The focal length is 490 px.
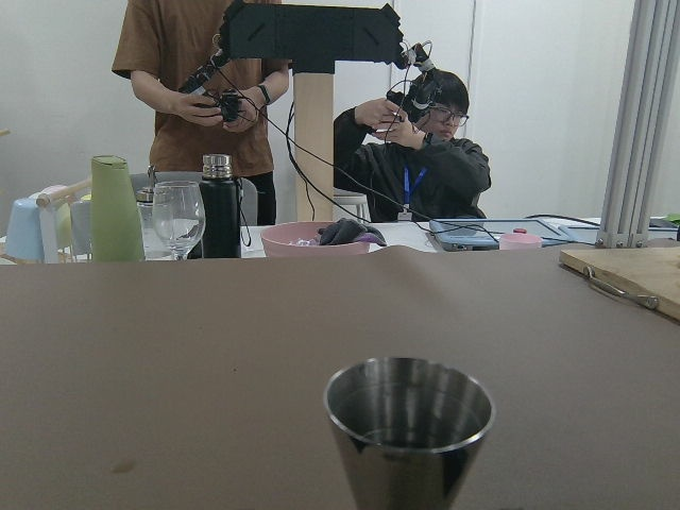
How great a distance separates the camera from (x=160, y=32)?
1472 mm

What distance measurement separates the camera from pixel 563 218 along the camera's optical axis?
1.418m

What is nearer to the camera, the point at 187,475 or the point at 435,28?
the point at 187,475

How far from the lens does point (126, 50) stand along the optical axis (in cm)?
145.2

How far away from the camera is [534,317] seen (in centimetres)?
49.6

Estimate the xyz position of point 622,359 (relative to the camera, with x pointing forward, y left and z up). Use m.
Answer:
(0.411, -0.234, -0.085)

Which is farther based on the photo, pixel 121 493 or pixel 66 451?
pixel 66 451

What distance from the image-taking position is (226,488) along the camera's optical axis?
265 millimetres

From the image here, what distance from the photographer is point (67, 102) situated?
228.2 centimetres

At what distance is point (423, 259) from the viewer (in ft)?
2.228

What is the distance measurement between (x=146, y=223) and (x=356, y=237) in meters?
0.357

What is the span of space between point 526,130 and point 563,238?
1832 millimetres

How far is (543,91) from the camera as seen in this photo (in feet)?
8.817

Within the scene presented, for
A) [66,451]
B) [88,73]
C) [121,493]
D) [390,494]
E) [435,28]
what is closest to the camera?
[390,494]

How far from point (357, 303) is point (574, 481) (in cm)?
28.7

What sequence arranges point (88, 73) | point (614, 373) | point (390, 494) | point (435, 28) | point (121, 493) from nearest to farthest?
1. point (390, 494)
2. point (121, 493)
3. point (614, 373)
4. point (88, 73)
5. point (435, 28)

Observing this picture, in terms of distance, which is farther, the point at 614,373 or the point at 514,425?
the point at 614,373

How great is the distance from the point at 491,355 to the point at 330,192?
35.68 inches

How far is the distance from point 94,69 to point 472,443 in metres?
2.603

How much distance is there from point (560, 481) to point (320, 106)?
1.087 metres

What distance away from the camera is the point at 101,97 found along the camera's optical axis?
230.1 centimetres

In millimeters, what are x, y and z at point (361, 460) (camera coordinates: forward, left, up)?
(125, -5, -51)

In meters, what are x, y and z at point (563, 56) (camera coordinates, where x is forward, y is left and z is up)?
(2.644, -1.196, 1.079)
